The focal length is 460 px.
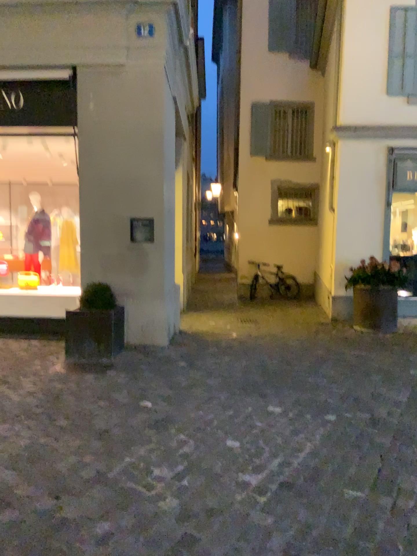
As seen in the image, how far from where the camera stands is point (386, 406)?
359 centimetres

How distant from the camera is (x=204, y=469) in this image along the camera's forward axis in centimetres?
247

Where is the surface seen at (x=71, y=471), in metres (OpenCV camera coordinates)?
(-0.72, 1.06, 2.46)

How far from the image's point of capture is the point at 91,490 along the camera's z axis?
7.43 ft

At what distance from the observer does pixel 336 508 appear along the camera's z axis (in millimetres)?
2150

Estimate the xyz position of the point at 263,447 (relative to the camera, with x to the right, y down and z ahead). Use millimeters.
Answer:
(330, 1049, 2766)

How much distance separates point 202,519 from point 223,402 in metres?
1.57

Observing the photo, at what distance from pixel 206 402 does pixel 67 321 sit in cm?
210

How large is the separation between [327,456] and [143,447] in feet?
3.54

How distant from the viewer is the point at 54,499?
2.20 metres

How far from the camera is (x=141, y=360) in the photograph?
4.77 meters

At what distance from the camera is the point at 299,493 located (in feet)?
7.43

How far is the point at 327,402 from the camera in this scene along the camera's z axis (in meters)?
3.67

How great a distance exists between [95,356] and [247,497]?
9.52 ft

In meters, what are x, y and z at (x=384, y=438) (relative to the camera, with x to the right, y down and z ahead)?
(1.14, 1.07, 2.97)

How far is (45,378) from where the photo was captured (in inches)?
161
